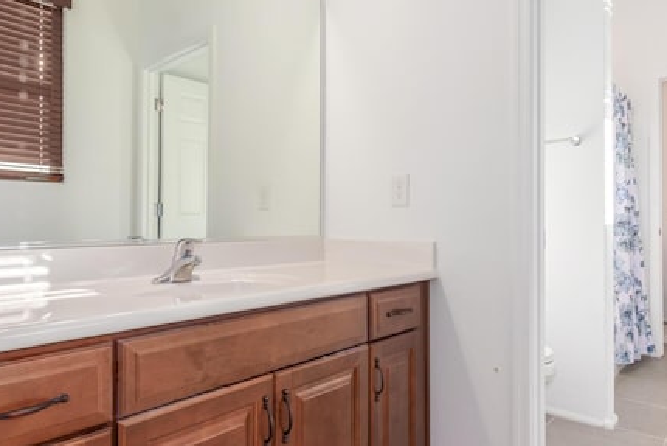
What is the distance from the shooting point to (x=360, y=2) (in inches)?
78.6

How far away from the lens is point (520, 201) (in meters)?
1.56

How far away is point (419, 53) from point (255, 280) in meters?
1.02

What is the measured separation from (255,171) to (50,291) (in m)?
0.90

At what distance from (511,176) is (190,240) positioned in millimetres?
1022

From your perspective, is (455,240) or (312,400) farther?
(455,240)

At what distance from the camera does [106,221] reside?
1472 millimetres

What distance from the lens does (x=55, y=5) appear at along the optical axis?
54.1 inches

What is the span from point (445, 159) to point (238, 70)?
34.3 inches

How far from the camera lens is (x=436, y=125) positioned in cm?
176

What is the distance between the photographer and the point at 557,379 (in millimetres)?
2489

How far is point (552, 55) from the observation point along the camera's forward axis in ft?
8.15

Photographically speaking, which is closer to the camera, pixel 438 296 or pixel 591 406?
pixel 438 296

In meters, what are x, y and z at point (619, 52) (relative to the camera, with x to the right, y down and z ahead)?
(2.27, -1.35, 3.89)

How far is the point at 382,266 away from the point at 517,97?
764 millimetres

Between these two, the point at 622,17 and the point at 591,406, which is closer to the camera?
the point at 591,406

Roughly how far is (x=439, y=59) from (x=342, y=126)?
50cm

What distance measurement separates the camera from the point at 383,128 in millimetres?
1922

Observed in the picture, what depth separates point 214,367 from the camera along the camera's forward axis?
1118 millimetres

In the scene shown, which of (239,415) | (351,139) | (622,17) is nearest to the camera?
(239,415)

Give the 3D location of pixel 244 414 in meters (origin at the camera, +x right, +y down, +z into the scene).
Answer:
(-0.21, 0.45, 1.18)

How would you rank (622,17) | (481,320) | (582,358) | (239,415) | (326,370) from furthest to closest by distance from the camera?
(622,17)
(582,358)
(481,320)
(326,370)
(239,415)

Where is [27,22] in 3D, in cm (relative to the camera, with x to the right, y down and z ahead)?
(-83, -54, 132)
